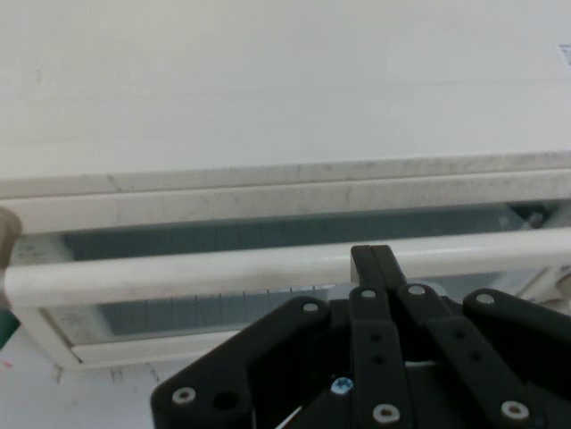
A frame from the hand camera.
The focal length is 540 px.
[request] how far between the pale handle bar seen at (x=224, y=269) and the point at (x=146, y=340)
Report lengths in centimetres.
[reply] 23.8
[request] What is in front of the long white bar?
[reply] The black gripper
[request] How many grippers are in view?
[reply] There is one gripper in view.
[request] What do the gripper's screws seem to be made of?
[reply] They seem to be made of metal.
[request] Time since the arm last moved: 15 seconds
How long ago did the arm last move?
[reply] The arm last moved 15 seconds ago.
